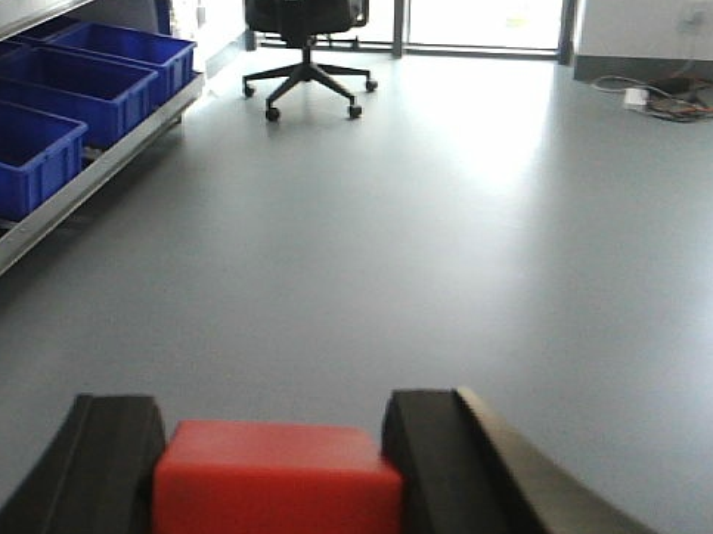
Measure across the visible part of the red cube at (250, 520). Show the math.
True span ≈ 3.2 cm
Endpoints: (151, 520), (399, 520)
Span in the image = 399 − 151 = 248 px
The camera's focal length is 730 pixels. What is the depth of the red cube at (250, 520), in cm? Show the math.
Depth = focal length × true span / span in the image = 730 × 3.2 / 248 = 9.4 cm
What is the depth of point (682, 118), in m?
2.95
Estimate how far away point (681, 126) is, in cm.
290.4
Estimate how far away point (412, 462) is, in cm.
9.5
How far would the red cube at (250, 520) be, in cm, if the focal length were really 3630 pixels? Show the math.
Depth = focal length × true span / span in the image = 3630 × 3.2 / 248 = 46.8 cm
